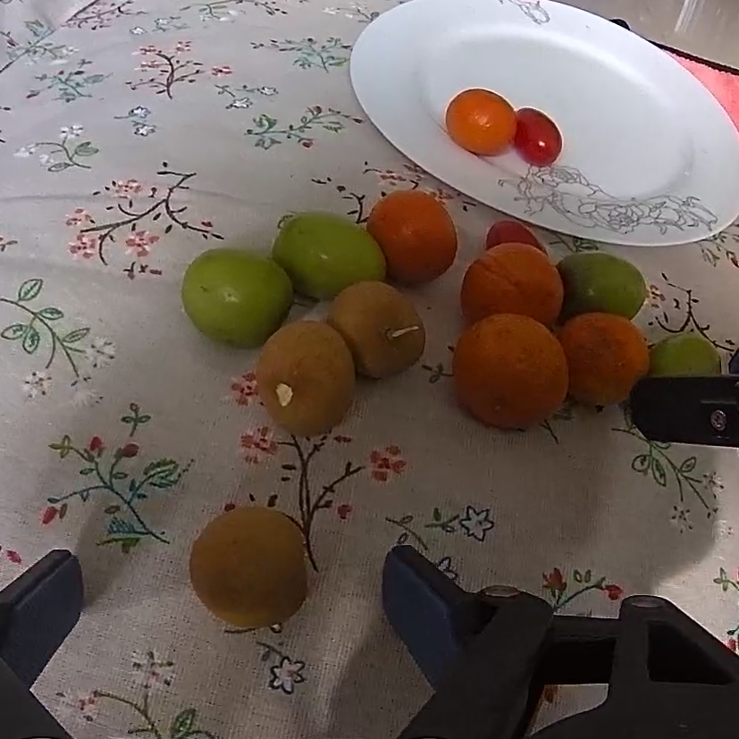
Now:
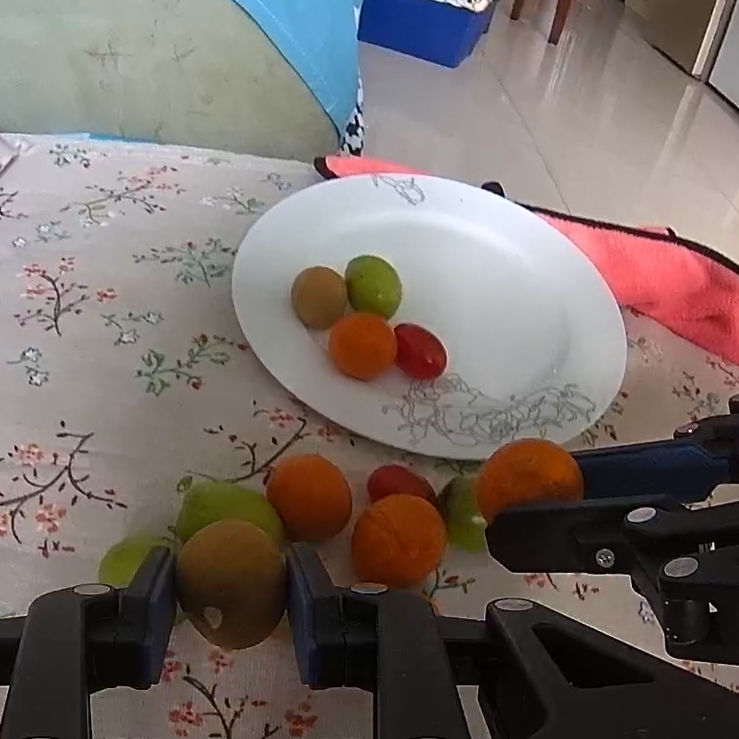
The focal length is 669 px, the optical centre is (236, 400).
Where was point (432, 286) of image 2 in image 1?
[554, 95]
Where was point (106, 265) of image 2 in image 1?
[223, 49]
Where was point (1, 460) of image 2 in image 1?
[97, 193]
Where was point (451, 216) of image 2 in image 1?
[576, 39]
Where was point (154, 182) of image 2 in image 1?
out of view
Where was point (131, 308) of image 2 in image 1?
[246, 82]
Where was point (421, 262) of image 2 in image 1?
[543, 74]
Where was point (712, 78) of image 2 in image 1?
out of view
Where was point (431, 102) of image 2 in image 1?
out of view
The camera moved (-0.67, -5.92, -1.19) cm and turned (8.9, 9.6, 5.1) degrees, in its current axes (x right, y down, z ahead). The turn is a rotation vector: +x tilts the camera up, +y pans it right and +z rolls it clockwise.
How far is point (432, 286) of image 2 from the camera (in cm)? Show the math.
Match in image 1: (554, 95)
Lens distortion: too large to triangulate
Estimated depth ≈ 34.5 cm
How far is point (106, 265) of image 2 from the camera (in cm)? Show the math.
Match in image 1: (223, 49)
Lens distortion: too large to triangulate
Estimated depth ≈ 35.2 cm
